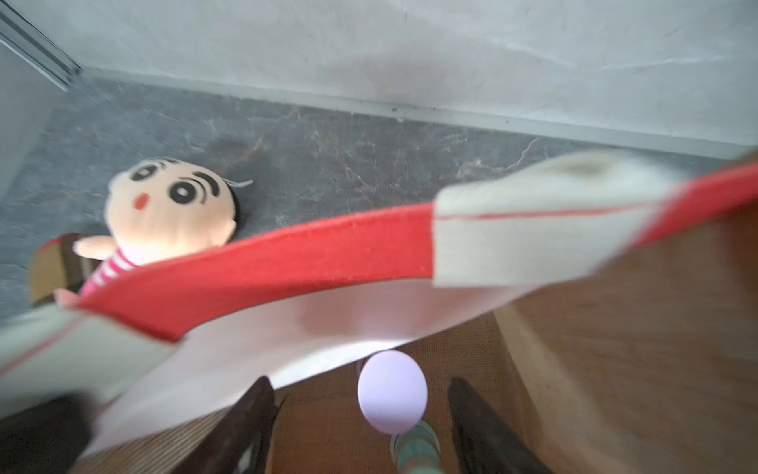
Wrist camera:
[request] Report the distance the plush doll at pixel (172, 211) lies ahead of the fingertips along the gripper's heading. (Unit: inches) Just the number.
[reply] 5.7
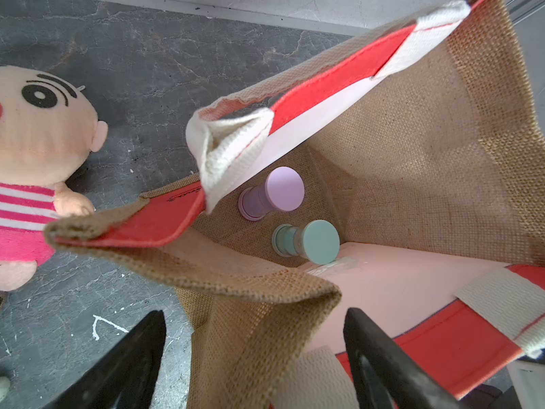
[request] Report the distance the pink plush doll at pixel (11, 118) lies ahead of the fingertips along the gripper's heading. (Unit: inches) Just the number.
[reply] 5.0
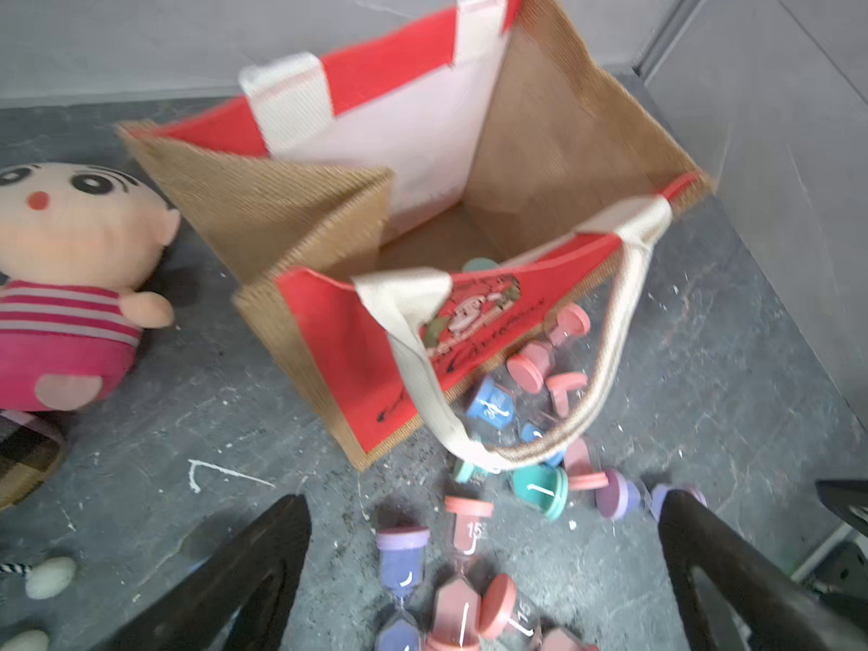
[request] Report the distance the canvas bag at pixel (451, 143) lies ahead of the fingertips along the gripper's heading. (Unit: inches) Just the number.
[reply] 11.1
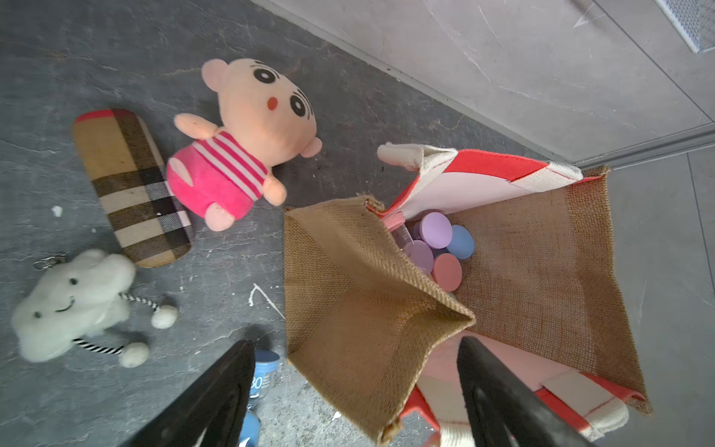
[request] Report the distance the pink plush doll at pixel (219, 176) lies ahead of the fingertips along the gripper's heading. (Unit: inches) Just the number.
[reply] 7.1
